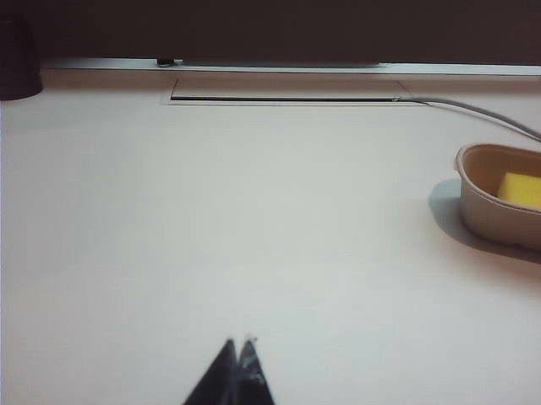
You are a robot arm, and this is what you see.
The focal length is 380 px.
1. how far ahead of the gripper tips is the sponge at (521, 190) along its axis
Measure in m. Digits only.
0.230
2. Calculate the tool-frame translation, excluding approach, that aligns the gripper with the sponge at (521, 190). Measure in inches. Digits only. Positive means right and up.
[+8.4, -2.7]
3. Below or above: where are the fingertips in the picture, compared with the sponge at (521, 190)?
below
